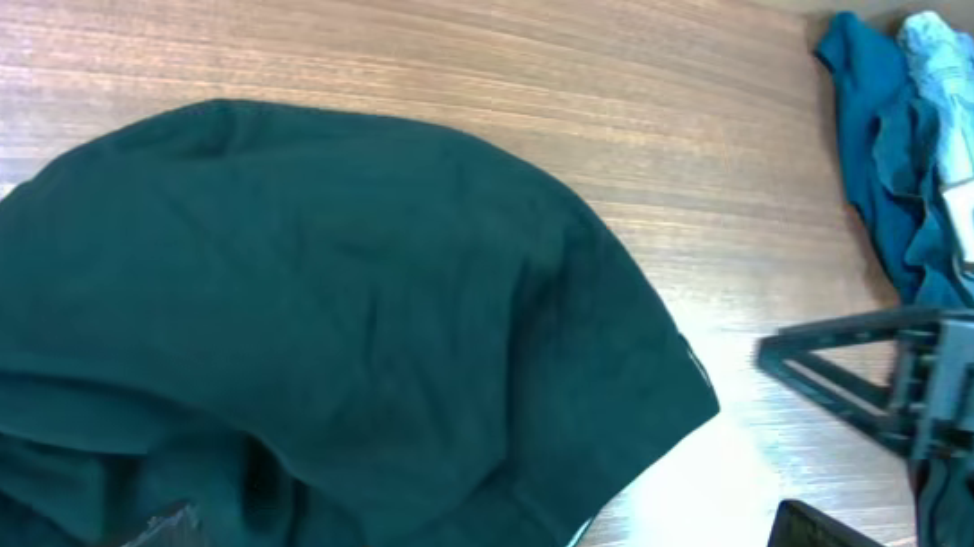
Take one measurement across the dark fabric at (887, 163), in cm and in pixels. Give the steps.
Physical size ≈ 8.4 cm
Edge pixels: (842, 173), (935, 153)
Apparent size = √((935 − 842)² + (173 − 153)²) = 95 px
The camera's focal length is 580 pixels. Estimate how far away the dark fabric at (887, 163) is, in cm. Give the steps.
Distance from the camera = focal length × physical size ÷ apparent size = 580 × 8.4 ÷ 95 = 51.3 cm
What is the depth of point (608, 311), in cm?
35.8
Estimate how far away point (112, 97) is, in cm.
31.6
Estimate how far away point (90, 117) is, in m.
0.309
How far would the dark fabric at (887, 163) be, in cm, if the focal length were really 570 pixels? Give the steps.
Distance from the camera = focal length × physical size ÷ apparent size = 570 × 8.4 ÷ 95 = 50.4 cm
